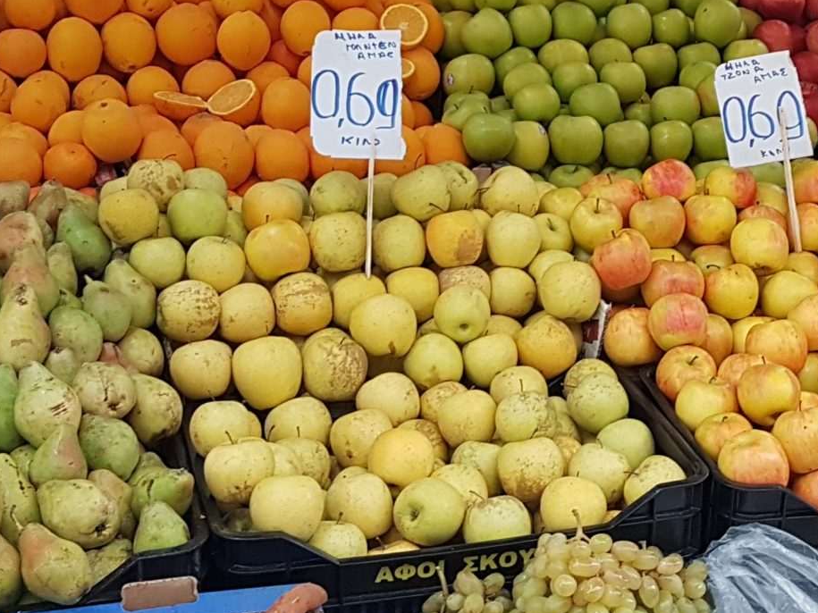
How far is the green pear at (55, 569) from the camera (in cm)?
189.0
